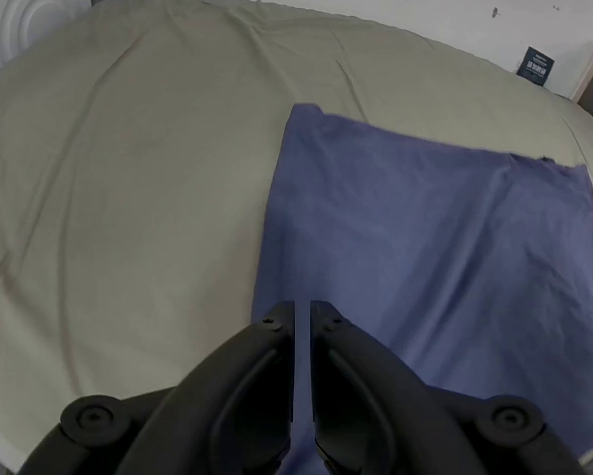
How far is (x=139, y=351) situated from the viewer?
0.195 meters

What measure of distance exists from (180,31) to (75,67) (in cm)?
24.7

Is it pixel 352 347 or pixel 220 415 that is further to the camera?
pixel 352 347

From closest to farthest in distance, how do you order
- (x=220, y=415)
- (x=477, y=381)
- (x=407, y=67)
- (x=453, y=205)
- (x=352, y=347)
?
(x=220, y=415)
(x=352, y=347)
(x=477, y=381)
(x=453, y=205)
(x=407, y=67)

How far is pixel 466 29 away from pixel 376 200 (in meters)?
0.998

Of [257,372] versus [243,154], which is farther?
[243,154]

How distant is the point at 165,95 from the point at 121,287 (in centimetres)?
28.1

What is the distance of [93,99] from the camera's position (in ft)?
1.066

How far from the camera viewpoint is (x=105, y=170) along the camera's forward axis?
0.271 meters

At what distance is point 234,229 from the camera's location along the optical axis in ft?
0.860

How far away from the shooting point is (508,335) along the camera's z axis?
23.2cm

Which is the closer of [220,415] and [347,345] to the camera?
[220,415]

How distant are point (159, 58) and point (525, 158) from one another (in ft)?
2.262

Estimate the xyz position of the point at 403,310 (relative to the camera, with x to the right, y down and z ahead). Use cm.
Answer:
(9.4, 6.8, 24.2)

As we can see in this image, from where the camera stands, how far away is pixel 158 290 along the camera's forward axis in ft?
0.731

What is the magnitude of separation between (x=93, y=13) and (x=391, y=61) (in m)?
0.894

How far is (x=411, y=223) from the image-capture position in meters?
0.288

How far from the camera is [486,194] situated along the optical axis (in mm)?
315

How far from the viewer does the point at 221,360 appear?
7.6 cm

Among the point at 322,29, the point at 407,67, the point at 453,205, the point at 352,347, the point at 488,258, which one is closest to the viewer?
the point at 352,347

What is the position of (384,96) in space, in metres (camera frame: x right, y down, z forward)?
(0.150, -0.233, 0.423)

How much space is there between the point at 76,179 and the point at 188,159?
13.9 cm

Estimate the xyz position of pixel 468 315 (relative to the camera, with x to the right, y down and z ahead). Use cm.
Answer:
(16.4, 8.3, 24.2)
